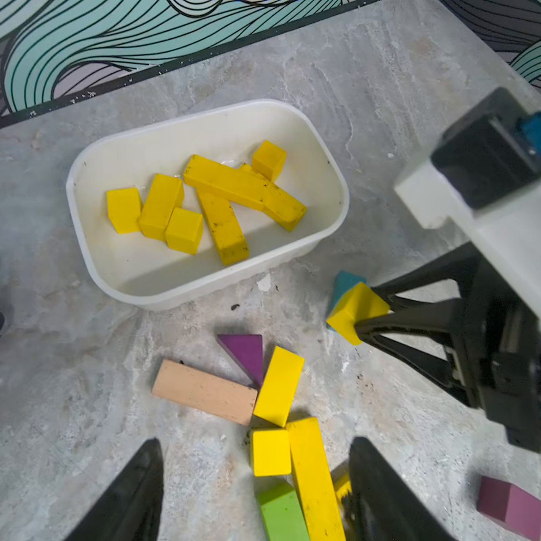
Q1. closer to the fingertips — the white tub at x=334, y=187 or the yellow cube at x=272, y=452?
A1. The yellow cube

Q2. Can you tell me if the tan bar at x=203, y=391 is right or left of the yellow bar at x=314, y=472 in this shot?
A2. Left

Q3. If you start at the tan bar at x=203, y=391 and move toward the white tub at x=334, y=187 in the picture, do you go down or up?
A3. Up

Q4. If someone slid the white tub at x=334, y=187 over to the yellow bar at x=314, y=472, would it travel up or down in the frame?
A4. Down

